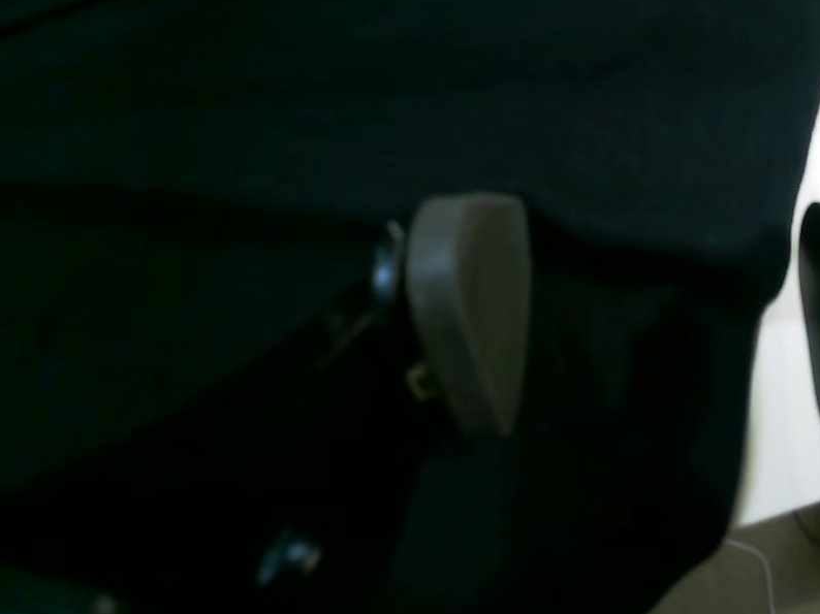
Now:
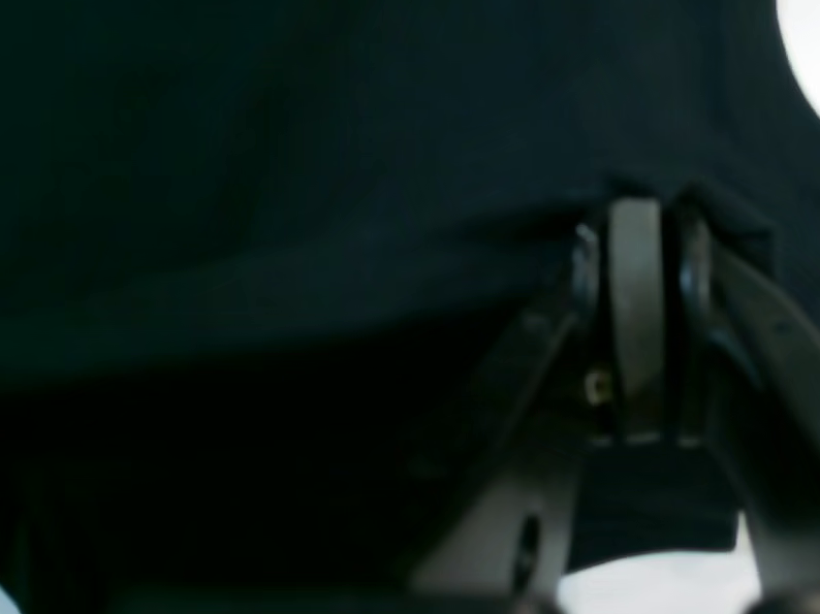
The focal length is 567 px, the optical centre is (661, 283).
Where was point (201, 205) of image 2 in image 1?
out of view
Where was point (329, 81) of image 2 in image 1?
out of view
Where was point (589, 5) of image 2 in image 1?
out of view
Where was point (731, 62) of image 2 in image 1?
out of view
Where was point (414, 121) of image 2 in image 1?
out of view
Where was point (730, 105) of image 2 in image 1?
out of view
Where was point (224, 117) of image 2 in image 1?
out of view
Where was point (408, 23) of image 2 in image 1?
out of view
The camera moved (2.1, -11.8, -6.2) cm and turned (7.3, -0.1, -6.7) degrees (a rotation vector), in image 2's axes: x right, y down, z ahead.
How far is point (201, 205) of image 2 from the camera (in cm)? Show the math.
In image 1: out of view, so can't triangulate
Estimated depth ≈ 14.9 cm
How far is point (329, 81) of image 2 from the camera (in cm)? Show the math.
In image 1: out of view, so can't triangulate
Estimated depth ≈ 16.0 cm
